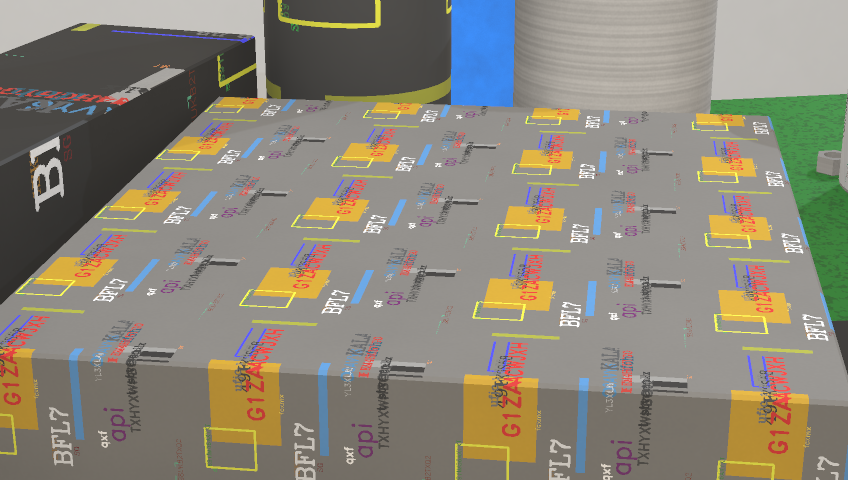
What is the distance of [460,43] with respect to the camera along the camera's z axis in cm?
185.6

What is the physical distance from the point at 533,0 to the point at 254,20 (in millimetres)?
2360

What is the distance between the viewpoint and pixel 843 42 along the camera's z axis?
3130mm

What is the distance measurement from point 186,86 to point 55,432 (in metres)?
0.19

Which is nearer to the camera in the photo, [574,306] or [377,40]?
[574,306]

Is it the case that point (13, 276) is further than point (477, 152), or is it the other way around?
point (477, 152)

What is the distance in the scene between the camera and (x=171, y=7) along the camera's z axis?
9.171 feet

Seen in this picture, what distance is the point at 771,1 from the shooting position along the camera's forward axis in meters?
3.06

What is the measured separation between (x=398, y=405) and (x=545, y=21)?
261 mm

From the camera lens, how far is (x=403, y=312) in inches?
12.83

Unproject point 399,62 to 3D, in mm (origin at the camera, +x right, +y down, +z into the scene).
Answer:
(-8, -61, 505)

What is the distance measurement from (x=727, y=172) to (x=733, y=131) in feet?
0.14

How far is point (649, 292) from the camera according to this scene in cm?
33.7

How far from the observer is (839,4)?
3098 mm

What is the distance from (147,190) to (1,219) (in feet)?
0.13

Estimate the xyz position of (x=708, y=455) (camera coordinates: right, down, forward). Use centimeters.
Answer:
(5.6, 4.3, 29.2)

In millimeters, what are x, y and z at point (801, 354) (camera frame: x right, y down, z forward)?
(78, 24, 305)

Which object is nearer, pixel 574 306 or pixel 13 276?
pixel 574 306

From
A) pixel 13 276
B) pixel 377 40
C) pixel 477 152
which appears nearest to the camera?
pixel 13 276

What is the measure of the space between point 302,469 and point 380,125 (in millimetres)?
182

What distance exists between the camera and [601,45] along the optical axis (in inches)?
20.47

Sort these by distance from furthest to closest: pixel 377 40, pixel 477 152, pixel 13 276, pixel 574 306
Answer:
pixel 377 40 → pixel 477 152 → pixel 13 276 → pixel 574 306

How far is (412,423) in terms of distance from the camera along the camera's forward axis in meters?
0.30
